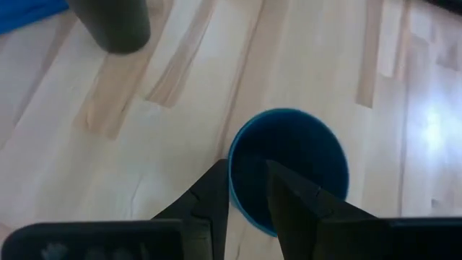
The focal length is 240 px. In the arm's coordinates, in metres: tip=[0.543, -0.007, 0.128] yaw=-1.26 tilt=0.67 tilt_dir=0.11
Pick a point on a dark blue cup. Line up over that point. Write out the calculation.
Dark blue cup: pixel (284, 136)
Going straight down, the gripper lands at: (219, 186)
Gap right in the image ~ 0.046 m
Gap up in the image ~ 0.036 m
Image right, in the arm's axes = (cos(yaw), sin(yaw)) = (cos(-1.26), sin(-1.26)) = (0.306, -0.952)
Image up, in the arm's axes = (-sin(yaw), cos(yaw)) = (0.952, 0.306)
Move = gap right * image right + gap up * image up = 0.046 * (0.306, -0.952) + 0.036 * (0.952, 0.306) = (0.048, -0.033) m
New position = tip + move = (0.543, -0.007) + (0.048, -0.033) = (0.591, -0.040) m
Distance to move = sqrt(0.048**2 + (-0.033)**2) = 0.058 m
Lined up before the move (within 0.02 m)? 0.058 >= 0.02, so no
